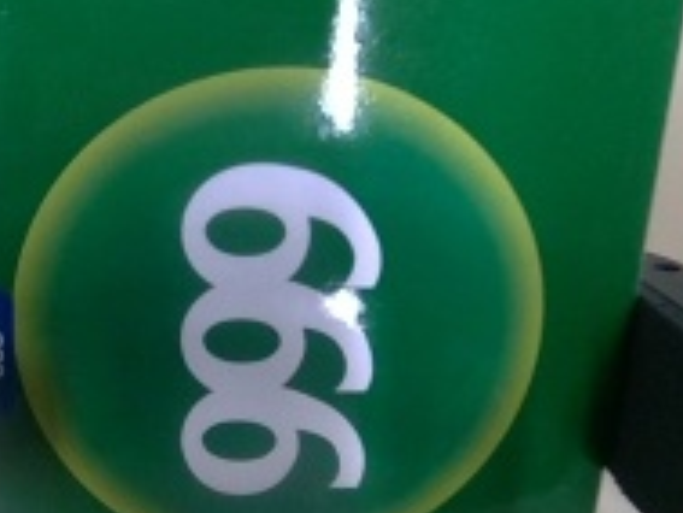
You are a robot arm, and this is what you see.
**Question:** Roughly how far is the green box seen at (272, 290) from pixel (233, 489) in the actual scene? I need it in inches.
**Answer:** 0.9 in.

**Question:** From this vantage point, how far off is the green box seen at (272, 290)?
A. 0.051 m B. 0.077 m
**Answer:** B

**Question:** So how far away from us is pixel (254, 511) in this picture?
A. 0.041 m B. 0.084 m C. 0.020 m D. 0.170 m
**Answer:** B

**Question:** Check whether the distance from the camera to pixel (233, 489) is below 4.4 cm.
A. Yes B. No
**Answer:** B

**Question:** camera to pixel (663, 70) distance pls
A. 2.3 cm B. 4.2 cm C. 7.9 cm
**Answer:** C

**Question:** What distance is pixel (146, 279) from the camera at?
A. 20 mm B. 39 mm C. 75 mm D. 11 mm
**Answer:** C

